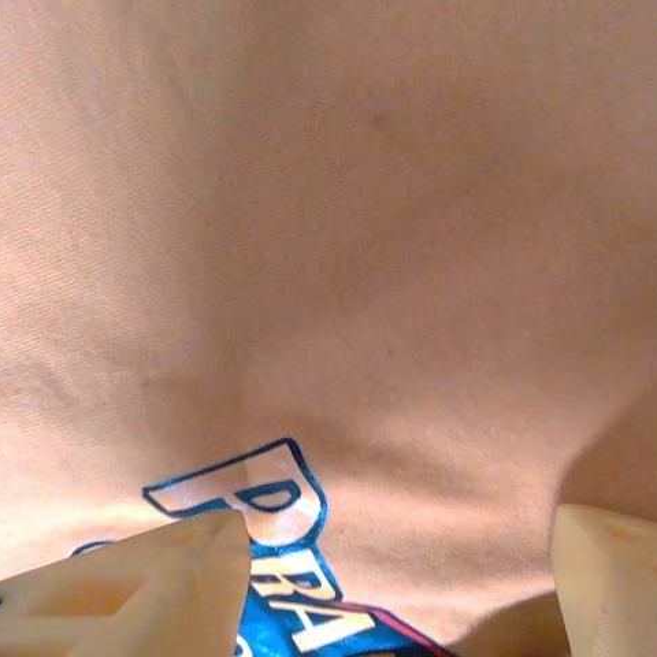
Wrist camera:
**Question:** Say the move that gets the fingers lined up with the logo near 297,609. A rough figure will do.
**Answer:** 2 centimetres to the left; 3 centimetres down

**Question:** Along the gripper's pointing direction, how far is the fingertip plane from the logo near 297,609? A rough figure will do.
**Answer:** 1 centimetre

